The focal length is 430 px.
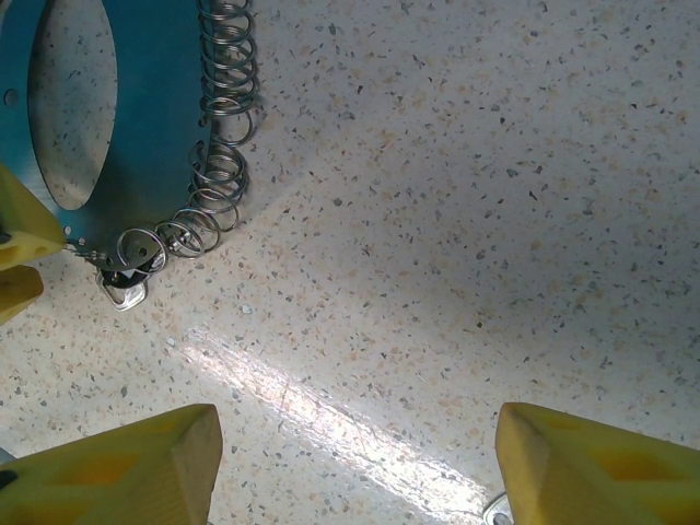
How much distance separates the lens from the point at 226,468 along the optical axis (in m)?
0.192

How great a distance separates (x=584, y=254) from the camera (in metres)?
0.161

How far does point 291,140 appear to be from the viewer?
18.6cm

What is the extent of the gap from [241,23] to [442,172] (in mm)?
113

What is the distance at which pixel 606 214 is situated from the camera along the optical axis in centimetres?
16.0

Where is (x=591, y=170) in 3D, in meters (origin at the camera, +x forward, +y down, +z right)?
(0.161, -0.037, 0.091)

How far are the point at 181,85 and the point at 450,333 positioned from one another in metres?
0.159

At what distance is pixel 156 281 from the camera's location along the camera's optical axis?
200mm

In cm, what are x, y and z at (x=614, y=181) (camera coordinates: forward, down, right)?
(15.9, -3.2, 9.9)

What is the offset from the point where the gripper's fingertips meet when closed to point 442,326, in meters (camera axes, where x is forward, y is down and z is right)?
(0.080, -0.011, 0.035)

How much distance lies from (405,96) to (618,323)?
0.121 meters

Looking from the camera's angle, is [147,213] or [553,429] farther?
[147,213]

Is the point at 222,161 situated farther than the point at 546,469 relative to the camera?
Yes

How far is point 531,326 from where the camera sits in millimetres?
166

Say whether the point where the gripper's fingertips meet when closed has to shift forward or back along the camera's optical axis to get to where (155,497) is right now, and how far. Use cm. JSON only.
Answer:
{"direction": "back", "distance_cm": 2.7}

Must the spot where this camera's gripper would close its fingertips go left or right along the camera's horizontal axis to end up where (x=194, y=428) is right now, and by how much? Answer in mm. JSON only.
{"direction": "left", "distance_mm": 31}

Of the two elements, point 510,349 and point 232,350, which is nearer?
point 510,349

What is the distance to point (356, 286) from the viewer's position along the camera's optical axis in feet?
0.591

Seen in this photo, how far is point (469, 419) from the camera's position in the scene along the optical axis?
170mm

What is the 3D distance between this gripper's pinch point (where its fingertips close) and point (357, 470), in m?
0.101

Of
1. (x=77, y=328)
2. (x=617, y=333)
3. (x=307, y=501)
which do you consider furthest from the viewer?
(x=77, y=328)

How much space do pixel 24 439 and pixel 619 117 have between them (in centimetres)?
30.9

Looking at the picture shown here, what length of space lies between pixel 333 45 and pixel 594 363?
166 mm

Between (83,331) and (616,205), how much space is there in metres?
0.243

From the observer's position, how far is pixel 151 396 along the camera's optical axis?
201 millimetres

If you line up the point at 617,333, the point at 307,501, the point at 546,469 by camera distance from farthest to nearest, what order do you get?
the point at 307,501 > the point at 617,333 > the point at 546,469

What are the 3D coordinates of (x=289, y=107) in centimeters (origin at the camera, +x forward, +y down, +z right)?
(18.6, -6.9, -2.7)
